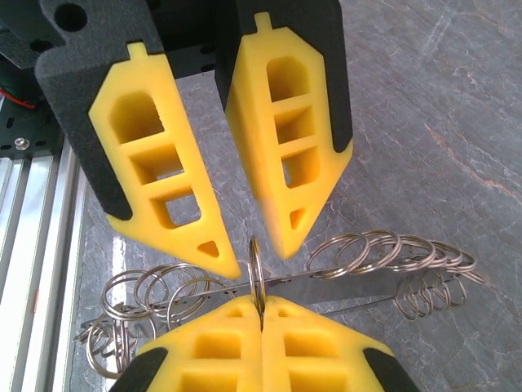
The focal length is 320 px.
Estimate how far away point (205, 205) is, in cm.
8.3
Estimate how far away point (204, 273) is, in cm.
26.5
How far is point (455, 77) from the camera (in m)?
0.429
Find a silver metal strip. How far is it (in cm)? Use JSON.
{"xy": [22, 279], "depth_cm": 28.0}
